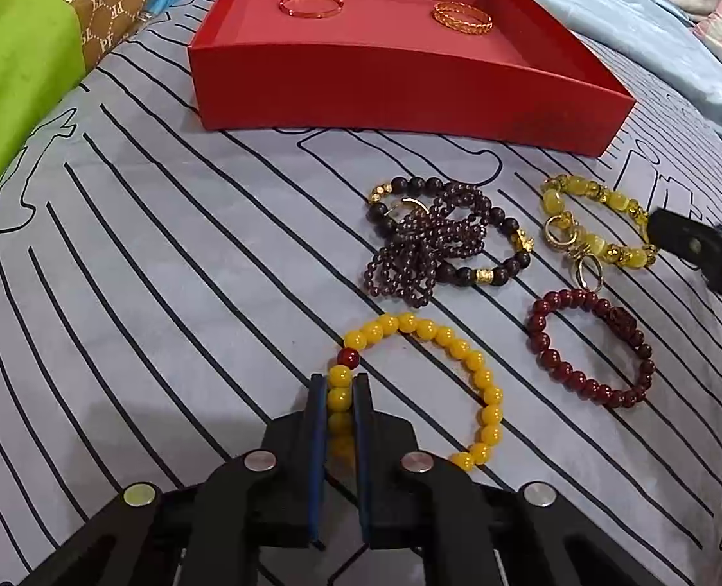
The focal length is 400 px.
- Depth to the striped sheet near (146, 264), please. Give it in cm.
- Close to 14.1cm.
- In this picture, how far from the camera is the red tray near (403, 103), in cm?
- Roughly 17.6cm.
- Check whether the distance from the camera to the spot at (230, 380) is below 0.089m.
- No
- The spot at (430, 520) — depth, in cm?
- 6.3cm, roughly.
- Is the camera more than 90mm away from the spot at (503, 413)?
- Yes
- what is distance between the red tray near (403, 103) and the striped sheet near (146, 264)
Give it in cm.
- It comes to 13.8cm.
